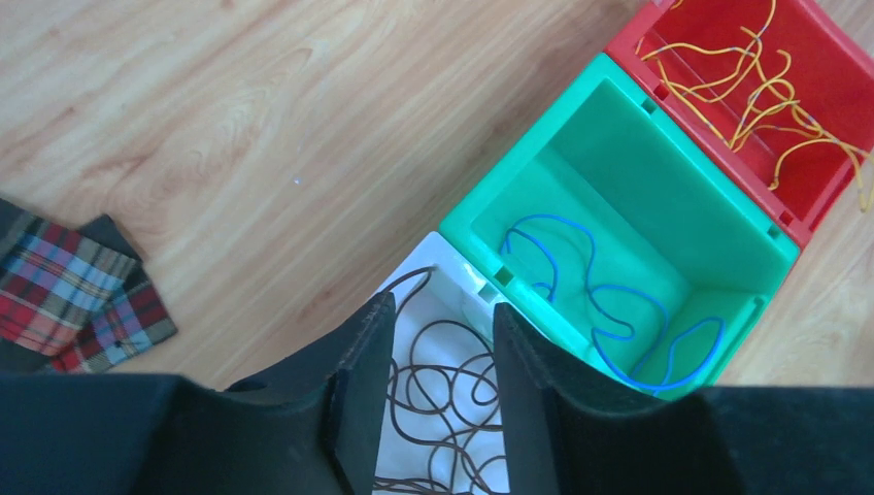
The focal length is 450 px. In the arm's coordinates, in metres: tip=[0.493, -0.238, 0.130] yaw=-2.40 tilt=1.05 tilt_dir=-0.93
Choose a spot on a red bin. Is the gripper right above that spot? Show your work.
Red bin: at (830, 74)
Where the gripper would land: (413, 315)
Offset right in the image ≈ 0.232 m
Offset up in the image ≈ 0.140 m
Image right, in the arm's axes = (cos(yaw), sin(yaw)) = (cos(-2.40), sin(-2.40)) = (-0.737, -0.675)
Image up, in the arm's axes = (-sin(yaw), cos(yaw)) = (0.675, -0.737)
Move = offset right × image right + offset up × image up = 0.232 × (-0.737, -0.675) + 0.140 × (0.675, -0.737) = (-0.076, -0.260) m
Target = tip + move = (0.493, -0.238) + (-0.076, -0.260) = (0.417, -0.498) m
Distance to move = √((-0.076)² + (-0.260)²) = 0.271 m
Lined up (within 0.02 m)? 0.271 ≥ 0.02, so no
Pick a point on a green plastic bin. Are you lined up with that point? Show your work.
Green plastic bin: at (605, 167)
Where the gripper would land: (413, 315)
Offset right in the image ≈ 0.108 m
Offset up in the image ≈ 0.087 m
Image right, in the arm's axes = (cos(yaw), sin(yaw)) = (cos(-2.40), sin(-2.40)) = (-0.737, -0.675)
Image up, in the arm's axes = (-sin(yaw), cos(yaw)) = (0.675, -0.737)
Move = offset right × image right + offset up × image up = 0.108 × (-0.737, -0.675) + 0.087 × (0.675, -0.737) = (-0.021, -0.137) m
Target = tip + move = (0.493, -0.238) + (-0.021, -0.137) = (0.472, -0.375) m
Distance to move = √((-0.021)² + (-0.137)²) = 0.139 m
Lined up (within 0.02 m)? 0.139 ≥ 0.02, so no
